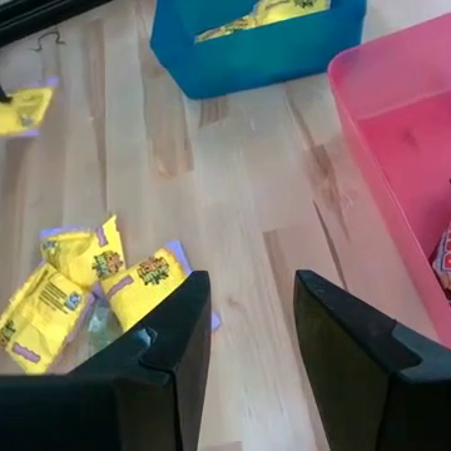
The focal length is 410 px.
<question>Relative to the gripper, is the teal bin at x=266, y=55 on the left?
[A] No [B] Yes</question>
<answer>[A]</answer>
<question>In the direction the gripper is pointing, how far off is the teal bin at x=266, y=55?
[A] 14 centimeters [B] 29 centimeters [C] 122 centimeters [D] 59 centimeters</question>
<answer>[B]</answer>
<question>In the eye-in-hand camera, how far vertically is the teal bin at x=266, y=55 from the gripper's approach line?
[A] up: 7 centimeters [B] down: 7 centimeters</question>
<answer>[A]</answer>
